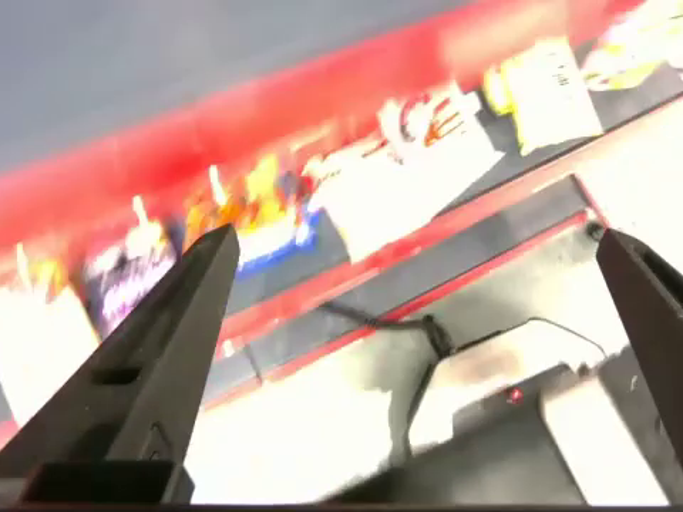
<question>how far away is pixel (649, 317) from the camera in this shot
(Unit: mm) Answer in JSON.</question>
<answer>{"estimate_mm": 97}</answer>
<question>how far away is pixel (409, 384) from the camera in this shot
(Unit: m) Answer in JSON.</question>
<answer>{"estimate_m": 1.096}</answer>
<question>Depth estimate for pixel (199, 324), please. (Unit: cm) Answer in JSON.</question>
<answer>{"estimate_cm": 10.4}</answer>
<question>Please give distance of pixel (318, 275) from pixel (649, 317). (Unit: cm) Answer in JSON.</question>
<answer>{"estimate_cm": 53.0}</answer>
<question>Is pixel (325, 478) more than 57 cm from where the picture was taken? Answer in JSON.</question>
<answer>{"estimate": true}</answer>
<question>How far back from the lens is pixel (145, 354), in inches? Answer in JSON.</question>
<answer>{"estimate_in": 3.4}</answer>
